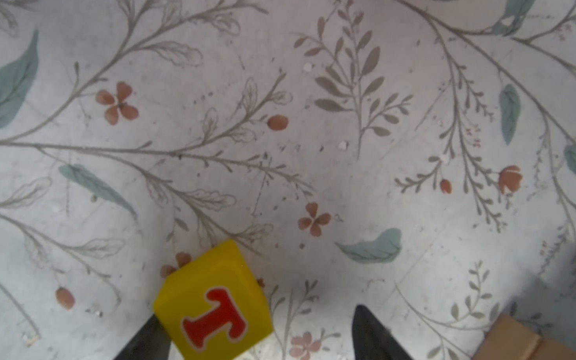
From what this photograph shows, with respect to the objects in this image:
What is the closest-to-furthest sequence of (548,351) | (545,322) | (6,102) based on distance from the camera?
(6,102), (548,351), (545,322)

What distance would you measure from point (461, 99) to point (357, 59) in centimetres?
4.7

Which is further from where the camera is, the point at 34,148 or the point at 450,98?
the point at 450,98

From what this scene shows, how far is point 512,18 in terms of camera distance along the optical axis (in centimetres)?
11.8

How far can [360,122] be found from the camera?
0.356 ft

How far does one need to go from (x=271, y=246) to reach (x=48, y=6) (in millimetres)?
112

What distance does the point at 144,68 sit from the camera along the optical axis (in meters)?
0.089

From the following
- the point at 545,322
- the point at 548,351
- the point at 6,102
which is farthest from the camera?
the point at 545,322

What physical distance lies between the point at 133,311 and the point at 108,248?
0.025 meters

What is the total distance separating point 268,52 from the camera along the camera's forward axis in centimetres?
9.8

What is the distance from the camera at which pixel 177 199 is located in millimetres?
96

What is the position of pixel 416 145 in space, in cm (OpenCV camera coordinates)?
(5.2, -1.4, 11.5)

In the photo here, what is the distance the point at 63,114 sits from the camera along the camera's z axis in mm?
85

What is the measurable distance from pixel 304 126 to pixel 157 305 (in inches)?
3.03

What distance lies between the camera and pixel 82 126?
0.086m

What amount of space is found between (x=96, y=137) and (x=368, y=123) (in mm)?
102

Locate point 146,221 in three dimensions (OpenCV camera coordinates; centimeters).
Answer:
(-5.3, 1.4, 9.4)

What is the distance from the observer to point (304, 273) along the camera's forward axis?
110mm

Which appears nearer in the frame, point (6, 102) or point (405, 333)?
point (6, 102)

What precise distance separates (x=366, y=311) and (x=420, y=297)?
4.2 centimetres

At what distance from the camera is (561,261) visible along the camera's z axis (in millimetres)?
136

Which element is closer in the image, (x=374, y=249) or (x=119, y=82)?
(x=119, y=82)

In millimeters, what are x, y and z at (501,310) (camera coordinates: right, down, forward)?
(95, 54, 132)
